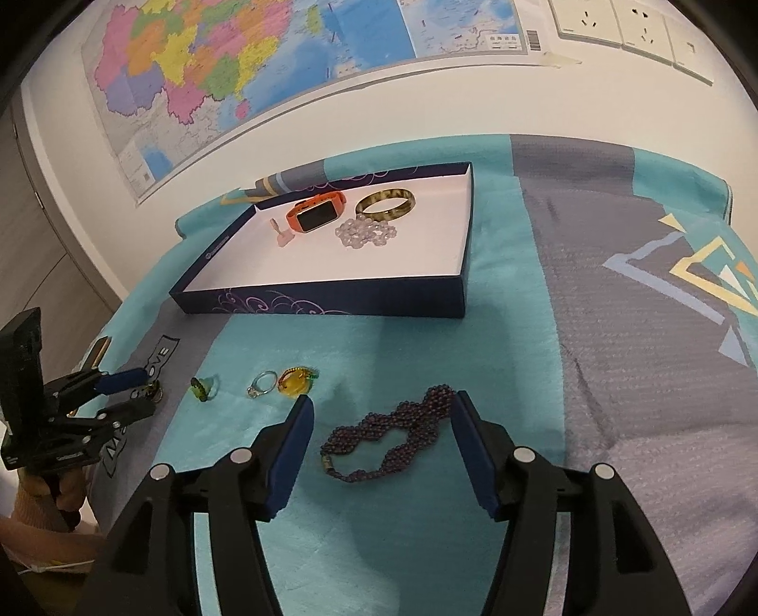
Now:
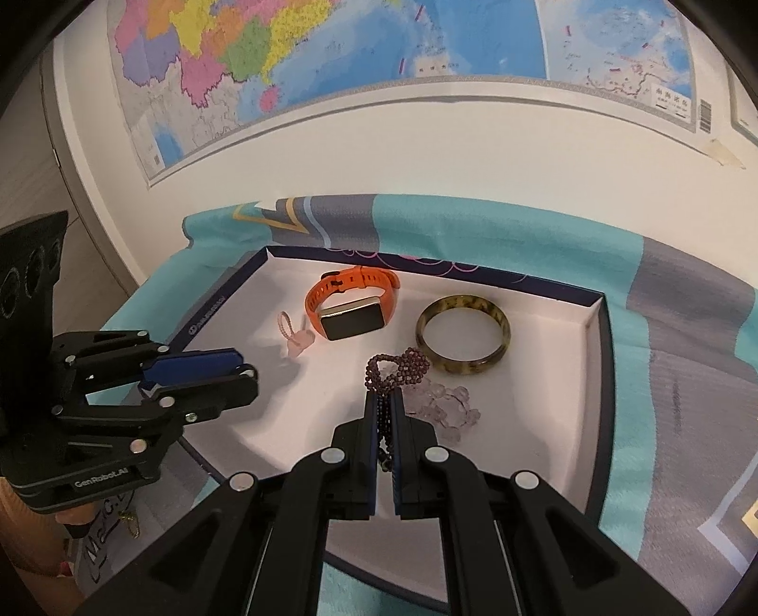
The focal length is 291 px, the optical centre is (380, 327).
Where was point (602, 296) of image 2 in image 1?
[469, 165]
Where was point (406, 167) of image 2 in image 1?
[341, 135]
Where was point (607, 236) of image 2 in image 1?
[481, 140]
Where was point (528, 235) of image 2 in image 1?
[426, 155]
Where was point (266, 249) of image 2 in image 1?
[254, 205]
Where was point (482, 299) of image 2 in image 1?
[396, 189]
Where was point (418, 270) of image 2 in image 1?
[354, 185]
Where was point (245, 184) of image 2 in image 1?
[228, 177]
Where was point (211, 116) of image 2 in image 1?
[196, 129]
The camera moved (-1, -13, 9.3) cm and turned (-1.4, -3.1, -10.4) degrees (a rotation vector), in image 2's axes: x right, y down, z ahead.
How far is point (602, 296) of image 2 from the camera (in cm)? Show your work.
In image 1: (469, 165)
Lens distortion: too large to triangulate
Depth by eye ≈ 14.5 cm
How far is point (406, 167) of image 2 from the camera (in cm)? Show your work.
In image 1: (341, 135)
Lens distortion: too large to triangulate
Depth by eye ≈ 23.9 cm
